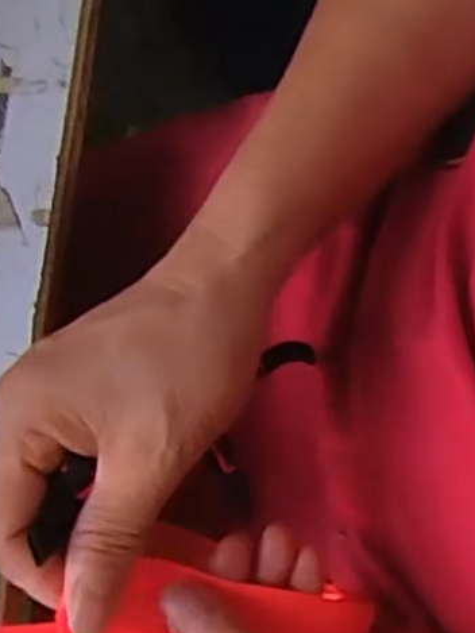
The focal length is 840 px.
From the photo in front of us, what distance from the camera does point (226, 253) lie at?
280 mm

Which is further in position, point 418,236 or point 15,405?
point 418,236

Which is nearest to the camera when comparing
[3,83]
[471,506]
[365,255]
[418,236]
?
[471,506]

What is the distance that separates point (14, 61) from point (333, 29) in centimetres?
18.9

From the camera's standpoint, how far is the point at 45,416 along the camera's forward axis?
26.7 centimetres

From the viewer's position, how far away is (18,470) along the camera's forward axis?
269mm

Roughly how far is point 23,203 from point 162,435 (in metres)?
0.176

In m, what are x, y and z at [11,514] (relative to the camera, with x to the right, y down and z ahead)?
(-0.069, 0.060, 0.269)

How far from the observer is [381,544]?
347 millimetres

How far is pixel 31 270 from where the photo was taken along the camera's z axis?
386mm

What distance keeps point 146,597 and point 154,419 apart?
6.4cm

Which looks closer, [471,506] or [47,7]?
[471,506]

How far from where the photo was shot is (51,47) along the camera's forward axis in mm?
429

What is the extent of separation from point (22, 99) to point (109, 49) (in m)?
0.370

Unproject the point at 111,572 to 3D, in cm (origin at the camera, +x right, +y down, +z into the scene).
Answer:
(-3.8, 7.9, 27.0)

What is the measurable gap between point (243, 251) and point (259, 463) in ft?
0.537

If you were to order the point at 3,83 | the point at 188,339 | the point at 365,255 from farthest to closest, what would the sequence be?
the point at 3,83 > the point at 365,255 > the point at 188,339

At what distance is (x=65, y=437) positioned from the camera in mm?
269

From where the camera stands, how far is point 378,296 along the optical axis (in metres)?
0.357

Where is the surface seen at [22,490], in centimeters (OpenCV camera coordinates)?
(-6.6, 5.3, 27.0)

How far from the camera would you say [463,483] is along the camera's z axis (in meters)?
0.299

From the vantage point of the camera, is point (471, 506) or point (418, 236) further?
point (418, 236)

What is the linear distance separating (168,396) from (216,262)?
46 mm
